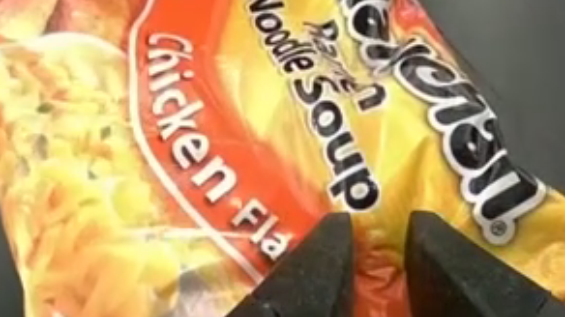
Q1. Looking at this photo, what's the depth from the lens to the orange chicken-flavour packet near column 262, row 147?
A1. ~10.2 centimeters

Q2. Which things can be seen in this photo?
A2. A ramen noodle packet, black gripper fingers, a dark grey surface

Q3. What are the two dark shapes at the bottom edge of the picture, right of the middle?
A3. They are the black fingers of the gripper.

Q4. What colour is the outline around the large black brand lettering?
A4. The large black brand lettering has a white outline.

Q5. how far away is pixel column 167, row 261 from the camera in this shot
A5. ~9.4 centimeters

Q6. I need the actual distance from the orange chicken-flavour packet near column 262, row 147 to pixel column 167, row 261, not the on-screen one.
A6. ~2.3 centimeters

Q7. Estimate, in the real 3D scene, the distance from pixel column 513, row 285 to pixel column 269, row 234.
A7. ~3.6 centimeters

